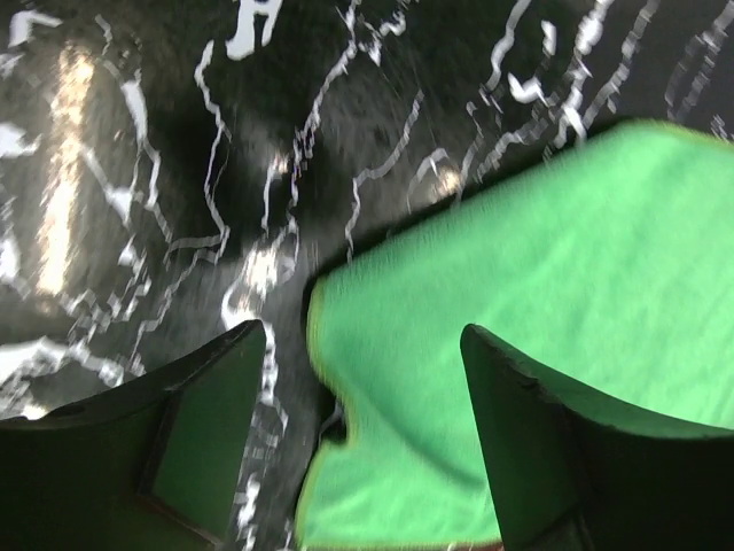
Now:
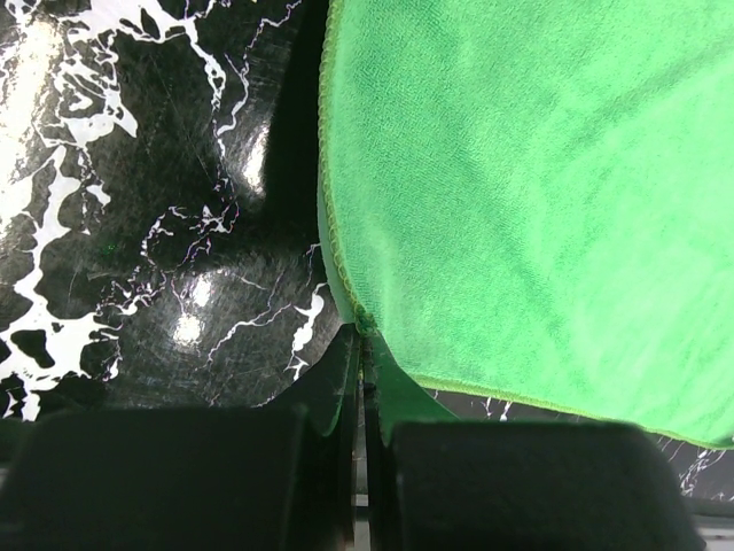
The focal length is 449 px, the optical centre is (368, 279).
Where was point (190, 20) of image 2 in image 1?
[78, 345]
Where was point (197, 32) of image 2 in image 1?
[87, 351]
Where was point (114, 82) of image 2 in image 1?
[28, 402]
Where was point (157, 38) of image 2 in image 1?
[54, 365]
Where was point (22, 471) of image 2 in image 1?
on the gripper
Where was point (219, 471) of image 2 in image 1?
on the gripper
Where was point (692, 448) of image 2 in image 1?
on the gripper
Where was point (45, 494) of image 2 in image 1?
on the gripper
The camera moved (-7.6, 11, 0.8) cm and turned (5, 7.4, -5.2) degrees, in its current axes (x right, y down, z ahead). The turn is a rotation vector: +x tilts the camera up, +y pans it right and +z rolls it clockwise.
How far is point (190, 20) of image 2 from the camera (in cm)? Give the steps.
In image 1: (78, 345)
Lens distortion: small
With the camera's turn undone = (78, 345) rotated by (-5, -7.4, 5.2) degrees = (-25, 362)
Shift in y = 362 - 20 = 342 px
Pixels from centre = 362 - 279 = 83 px
Depth = (focal length * move down - pixels from centre * move ahead) / shift = (449 * 11 - 83 * 0.8) / 342 = (4939 - 66.4) / 342 = 4872.6 / 342 = 14.2 cm
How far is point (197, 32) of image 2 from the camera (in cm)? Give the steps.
In image 1: (87, 351)
Lens distortion: small
With the camera's turn undone = (87, 351) rotated by (-5, -7.4, 5.2) degrees = (-15, 369)
Shift in y = 369 - 32 = 337 px
Pixels from centre = 369 - 279 = 90 px
Depth = (focal length * move down - pixels from centre * move ahead) / shift = (449 * 11 - 90 * 0.8) / 337 = (4939 - 72) / 337 = 4867 / 337 = 14.4 cm
